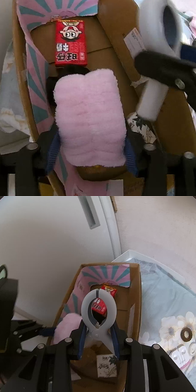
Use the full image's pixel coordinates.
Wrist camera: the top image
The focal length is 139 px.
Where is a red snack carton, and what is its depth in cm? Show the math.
Position in the image: (70, 43)
Opposite edges: (55, 44), (86, 42)
Size in the image = sqrt((86 - 55)**2 + (44 - 42)**2) = 31 px
Real size ~ 5.5 cm
Distance from the camera = focal length * real size / size in the image = 139 * 5.5 / 31 = 24.7 cm
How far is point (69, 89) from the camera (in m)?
0.10
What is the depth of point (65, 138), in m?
0.10
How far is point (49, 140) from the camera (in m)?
0.09
